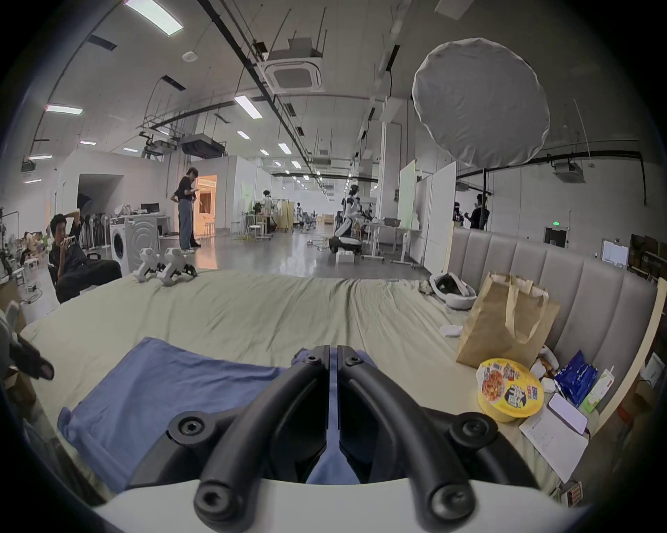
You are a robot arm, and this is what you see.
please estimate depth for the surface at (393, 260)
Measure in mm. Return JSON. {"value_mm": 4108}
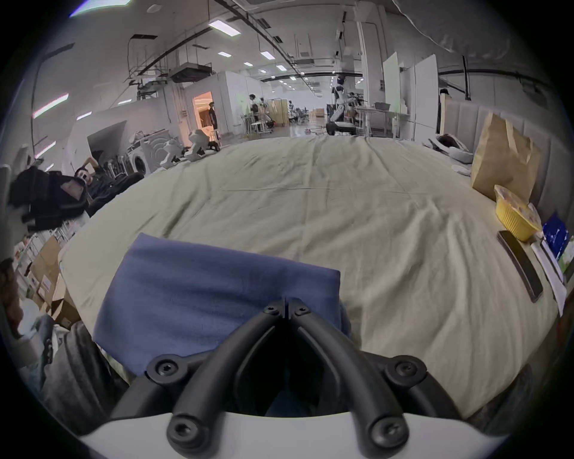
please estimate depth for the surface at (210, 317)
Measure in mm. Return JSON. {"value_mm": 121}
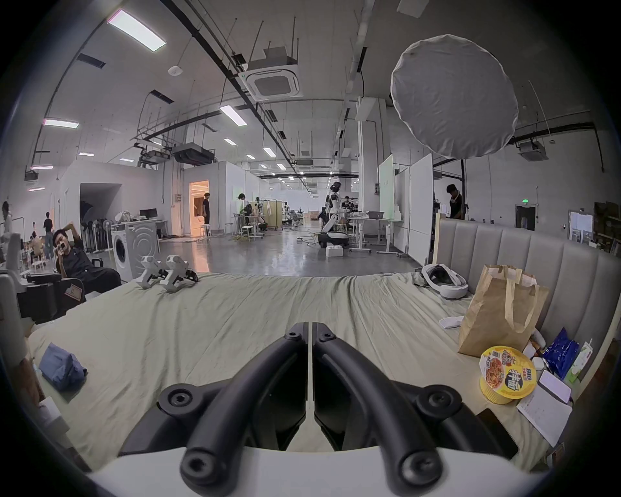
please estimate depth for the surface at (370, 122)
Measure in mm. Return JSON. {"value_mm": 5147}
